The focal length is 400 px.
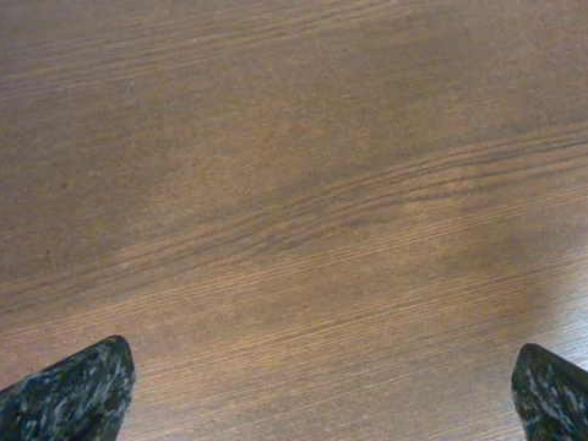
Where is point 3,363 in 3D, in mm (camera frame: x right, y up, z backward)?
(-203, -100, -297)

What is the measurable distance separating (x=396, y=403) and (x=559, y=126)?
0.821 feet

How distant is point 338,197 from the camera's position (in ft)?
0.99

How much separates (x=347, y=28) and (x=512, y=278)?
0.794ft

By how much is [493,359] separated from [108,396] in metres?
0.26

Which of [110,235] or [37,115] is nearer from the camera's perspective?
[110,235]

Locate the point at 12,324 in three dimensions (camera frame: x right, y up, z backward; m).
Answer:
(-0.200, -0.074, -0.303)

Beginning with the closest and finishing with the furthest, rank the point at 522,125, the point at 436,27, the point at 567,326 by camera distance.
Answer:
the point at 567,326 → the point at 522,125 → the point at 436,27

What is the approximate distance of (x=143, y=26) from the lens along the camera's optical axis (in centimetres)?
34.7

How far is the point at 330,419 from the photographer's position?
10.68 inches

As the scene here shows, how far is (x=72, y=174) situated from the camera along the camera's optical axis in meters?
0.32

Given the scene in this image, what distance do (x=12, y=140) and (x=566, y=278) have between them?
441 millimetres

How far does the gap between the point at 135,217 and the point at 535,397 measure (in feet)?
0.95

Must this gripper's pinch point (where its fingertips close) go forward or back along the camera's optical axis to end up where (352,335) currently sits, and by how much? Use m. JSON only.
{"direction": "forward", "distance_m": 0.187}

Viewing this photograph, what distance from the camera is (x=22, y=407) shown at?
0.215 feet

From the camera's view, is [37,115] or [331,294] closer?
[331,294]

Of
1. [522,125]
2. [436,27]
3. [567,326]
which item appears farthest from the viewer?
[436,27]

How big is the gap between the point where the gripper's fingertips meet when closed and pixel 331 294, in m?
0.20

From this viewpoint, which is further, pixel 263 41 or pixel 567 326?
pixel 263 41

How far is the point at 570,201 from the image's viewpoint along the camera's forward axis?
0.944ft

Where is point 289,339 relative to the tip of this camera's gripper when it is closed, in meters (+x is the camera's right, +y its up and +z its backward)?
(-0.011, -0.051, -0.190)

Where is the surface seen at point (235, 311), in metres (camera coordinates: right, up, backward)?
(-0.041, -0.066, -0.292)

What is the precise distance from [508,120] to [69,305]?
364mm

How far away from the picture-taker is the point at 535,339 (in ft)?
0.89

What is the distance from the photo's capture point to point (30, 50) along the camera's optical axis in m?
0.35

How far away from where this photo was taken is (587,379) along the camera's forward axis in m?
0.07

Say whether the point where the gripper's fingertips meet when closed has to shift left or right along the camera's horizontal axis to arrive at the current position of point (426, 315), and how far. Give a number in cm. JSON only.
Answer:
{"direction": "right", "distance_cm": 8.8}
